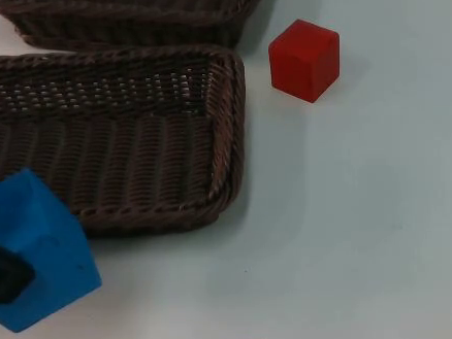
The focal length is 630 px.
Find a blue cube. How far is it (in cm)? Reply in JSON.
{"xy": [33, 244], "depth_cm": 28.1}
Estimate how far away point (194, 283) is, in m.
0.467
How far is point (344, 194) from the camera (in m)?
0.517
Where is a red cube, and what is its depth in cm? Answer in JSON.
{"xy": [303, 59], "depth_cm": 55.9}
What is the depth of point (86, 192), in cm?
51.5
